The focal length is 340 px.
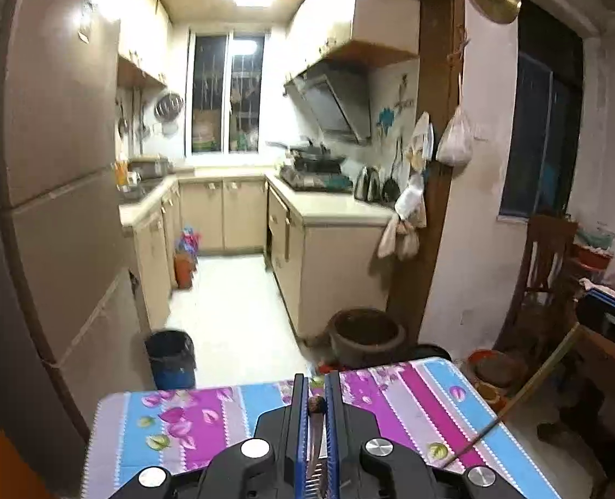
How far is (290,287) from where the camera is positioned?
2.038m

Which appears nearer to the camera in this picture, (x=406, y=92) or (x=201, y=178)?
(x=406, y=92)

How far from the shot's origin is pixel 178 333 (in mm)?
1527

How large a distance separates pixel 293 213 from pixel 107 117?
1.124 metres

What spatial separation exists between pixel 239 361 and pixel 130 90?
8.686 ft

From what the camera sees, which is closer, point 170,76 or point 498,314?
point 498,314

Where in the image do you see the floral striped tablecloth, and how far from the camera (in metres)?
(185, 424), 0.508 metres

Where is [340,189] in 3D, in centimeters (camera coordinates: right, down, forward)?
(21.3, -39.7, 218.8)

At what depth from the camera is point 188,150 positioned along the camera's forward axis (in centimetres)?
315.0

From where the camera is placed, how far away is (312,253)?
65.77 inches

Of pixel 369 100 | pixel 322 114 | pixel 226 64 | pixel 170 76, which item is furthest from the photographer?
pixel 226 64

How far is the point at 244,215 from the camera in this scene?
119.12 inches

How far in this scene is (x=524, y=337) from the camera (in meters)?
1.642

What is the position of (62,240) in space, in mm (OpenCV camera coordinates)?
(-574, -43, 639)

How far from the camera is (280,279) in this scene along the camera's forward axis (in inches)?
94.75

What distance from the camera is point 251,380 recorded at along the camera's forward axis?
5.357ft

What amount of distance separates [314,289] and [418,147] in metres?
0.889

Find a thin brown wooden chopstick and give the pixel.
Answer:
[314, 404]

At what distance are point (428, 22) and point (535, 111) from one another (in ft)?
2.511
